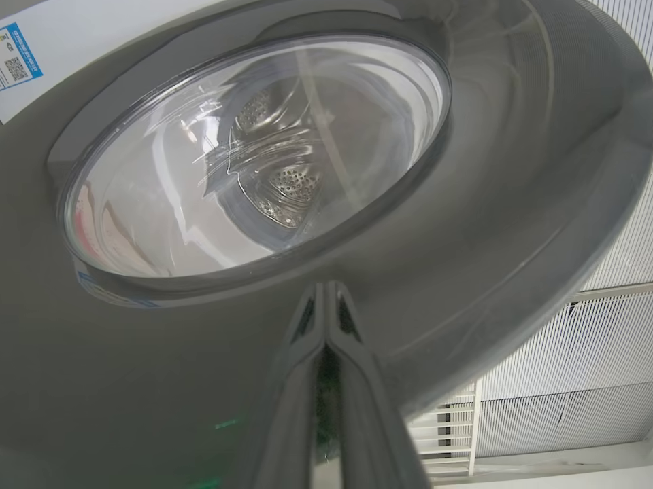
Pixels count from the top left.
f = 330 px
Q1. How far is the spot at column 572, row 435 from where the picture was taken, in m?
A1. 1.955

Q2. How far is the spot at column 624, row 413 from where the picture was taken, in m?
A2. 1.837

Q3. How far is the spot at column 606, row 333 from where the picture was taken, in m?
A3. 1.554

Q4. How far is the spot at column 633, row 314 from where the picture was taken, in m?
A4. 1.488

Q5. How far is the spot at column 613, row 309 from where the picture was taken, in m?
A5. 1.481

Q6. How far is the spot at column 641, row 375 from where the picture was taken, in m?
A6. 1.679

